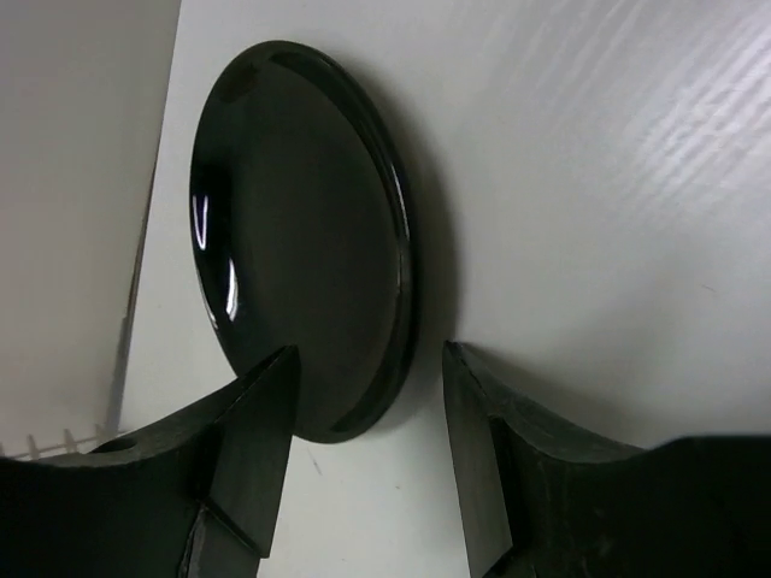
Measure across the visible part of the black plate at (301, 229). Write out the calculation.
True span ≈ 14.9 cm
Edge pixels: (286, 42), (318, 441)
Apparent span = √((318 - 286)² + (441 - 42)²) = 400 px
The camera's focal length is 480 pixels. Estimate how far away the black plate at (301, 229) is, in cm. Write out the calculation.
Depth = focal length · true span / apparent span = 480 · 14.9 / 400 = 17.9 cm
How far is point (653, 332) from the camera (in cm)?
10.6
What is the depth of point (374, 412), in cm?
16.8
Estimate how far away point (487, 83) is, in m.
0.124
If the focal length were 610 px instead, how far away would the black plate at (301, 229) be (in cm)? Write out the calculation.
Depth = focal length · true span / apparent span = 610 · 14.9 / 400 = 22.7 cm
